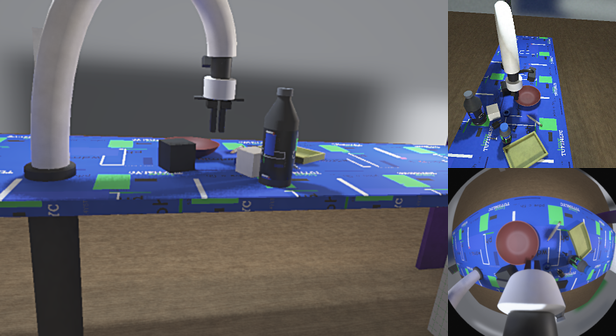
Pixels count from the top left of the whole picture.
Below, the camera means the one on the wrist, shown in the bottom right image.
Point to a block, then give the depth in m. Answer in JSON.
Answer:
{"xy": [506, 272], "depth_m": 0.177}

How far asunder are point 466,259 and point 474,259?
12.7 cm

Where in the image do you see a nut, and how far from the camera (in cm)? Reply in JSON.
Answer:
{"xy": [547, 268], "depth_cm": 23.0}

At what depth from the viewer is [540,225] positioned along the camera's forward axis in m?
0.200

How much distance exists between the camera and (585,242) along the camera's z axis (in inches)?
8.07

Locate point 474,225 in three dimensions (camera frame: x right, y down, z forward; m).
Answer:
(-0.307, -0.141, 0.192)

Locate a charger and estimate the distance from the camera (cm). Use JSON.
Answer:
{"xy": [560, 273], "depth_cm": 21.4}

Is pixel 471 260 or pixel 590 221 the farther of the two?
pixel 471 260

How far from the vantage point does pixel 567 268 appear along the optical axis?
238 millimetres

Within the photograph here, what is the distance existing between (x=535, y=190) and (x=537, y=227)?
1358mm

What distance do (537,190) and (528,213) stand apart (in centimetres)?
133.3

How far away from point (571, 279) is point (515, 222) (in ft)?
1.246

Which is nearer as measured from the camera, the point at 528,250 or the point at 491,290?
the point at 528,250

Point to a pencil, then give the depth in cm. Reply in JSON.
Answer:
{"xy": [554, 230], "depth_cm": 19.3}

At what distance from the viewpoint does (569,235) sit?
20.0 cm

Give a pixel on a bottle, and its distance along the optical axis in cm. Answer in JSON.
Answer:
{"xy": [579, 264], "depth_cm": 15.1}

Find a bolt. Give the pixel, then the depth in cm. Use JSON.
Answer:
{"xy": [565, 254], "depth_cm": 21.3}

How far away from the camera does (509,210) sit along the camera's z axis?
185mm

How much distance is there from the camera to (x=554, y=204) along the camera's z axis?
17.6 centimetres

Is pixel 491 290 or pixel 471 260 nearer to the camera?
pixel 471 260

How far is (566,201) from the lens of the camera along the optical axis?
0.167 meters

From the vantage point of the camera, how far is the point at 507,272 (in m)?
0.177

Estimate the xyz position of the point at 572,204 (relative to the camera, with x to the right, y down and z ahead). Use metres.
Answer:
(0.187, -0.219, 0.169)
